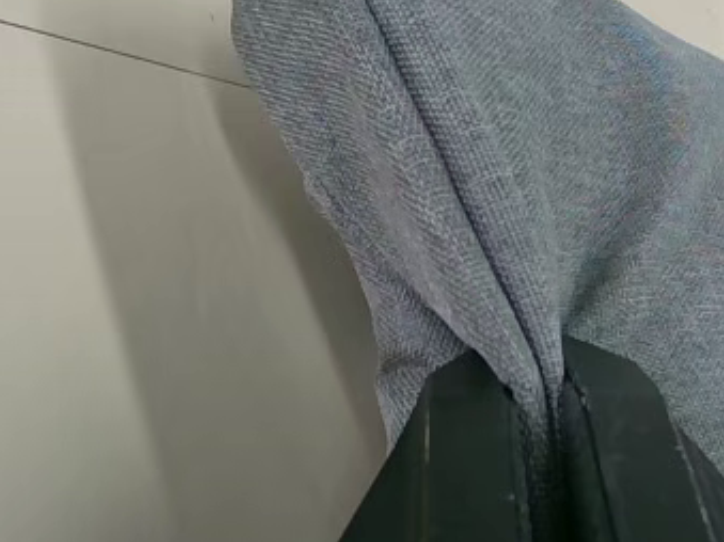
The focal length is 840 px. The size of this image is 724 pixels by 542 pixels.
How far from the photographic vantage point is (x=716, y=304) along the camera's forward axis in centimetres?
11.3

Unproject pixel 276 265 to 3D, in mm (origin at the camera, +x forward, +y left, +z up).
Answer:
(132, 13, 1)

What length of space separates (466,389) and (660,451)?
19 millimetres

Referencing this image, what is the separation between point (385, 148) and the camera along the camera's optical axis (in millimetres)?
90

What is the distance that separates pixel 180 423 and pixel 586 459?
0.195ft

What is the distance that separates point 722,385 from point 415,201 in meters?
0.05

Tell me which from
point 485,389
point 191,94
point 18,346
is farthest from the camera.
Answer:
point 191,94

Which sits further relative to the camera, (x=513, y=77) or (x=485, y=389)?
(x=513, y=77)

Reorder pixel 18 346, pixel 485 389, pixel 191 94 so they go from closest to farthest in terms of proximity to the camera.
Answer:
pixel 485 389, pixel 18 346, pixel 191 94

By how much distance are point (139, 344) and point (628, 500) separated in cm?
7.2

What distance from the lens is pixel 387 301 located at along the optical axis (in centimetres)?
9.6

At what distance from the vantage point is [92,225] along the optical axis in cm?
12.1

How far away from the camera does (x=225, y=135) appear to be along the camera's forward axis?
143mm

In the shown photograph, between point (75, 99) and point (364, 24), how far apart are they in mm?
57

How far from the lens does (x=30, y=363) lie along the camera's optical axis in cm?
10.5

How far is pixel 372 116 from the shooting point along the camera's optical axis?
0.09 metres

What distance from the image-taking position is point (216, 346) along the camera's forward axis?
0.391ft

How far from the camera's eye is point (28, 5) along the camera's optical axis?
5.46 inches

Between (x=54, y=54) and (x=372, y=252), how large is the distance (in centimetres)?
6.8

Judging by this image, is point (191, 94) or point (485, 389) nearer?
point (485, 389)

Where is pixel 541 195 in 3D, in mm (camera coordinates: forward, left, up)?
(108, -23, 10)

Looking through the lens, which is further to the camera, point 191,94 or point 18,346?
point 191,94

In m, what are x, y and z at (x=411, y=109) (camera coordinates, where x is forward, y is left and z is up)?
(0.091, -0.005, 0.017)
